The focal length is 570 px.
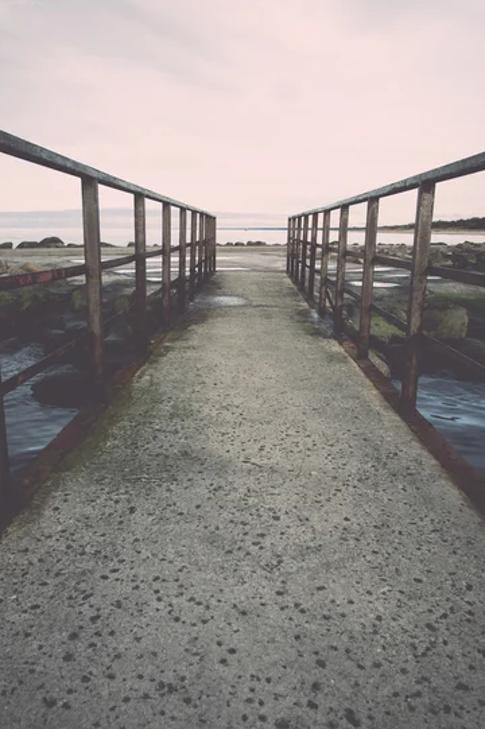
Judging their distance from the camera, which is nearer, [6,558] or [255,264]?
[6,558]

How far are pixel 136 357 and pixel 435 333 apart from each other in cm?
362

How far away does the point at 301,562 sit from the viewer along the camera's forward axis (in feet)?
5.63

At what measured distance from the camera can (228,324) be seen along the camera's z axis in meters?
5.79

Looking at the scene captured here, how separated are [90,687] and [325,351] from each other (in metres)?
3.65

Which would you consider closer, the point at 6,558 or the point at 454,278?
the point at 6,558

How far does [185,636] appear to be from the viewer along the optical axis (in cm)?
142

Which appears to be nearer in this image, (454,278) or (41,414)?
(454,278)

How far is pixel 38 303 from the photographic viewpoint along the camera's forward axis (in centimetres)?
787

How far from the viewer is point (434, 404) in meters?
5.23

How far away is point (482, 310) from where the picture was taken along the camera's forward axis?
25.9 ft

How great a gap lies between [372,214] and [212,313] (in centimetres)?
285

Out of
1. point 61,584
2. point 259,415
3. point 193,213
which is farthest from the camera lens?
point 193,213

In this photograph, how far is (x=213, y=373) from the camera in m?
3.86

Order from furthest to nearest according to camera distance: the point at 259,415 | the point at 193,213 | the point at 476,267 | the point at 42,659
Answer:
the point at 476,267 > the point at 193,213 > the point at 259,415 > the point at 42,659

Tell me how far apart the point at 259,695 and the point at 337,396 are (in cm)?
226

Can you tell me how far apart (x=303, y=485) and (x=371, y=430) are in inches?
29.5

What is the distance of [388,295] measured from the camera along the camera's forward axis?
8.27 meters

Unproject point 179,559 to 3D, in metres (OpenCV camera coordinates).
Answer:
(-0.19, 0.60, 1.72)

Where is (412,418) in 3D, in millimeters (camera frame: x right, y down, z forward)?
(899, 284, 2974)

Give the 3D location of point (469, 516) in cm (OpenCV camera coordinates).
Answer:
(80, 54, 199)

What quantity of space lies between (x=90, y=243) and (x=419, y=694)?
2.58 m

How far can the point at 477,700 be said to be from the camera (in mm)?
1246
